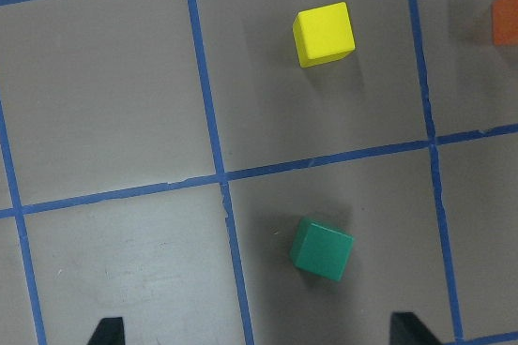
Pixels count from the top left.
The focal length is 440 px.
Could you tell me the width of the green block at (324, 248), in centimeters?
approximately 6.1 centimeters
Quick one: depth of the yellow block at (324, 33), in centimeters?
approximately 44.0 centimeters
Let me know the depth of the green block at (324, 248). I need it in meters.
approximately 0.448 meters
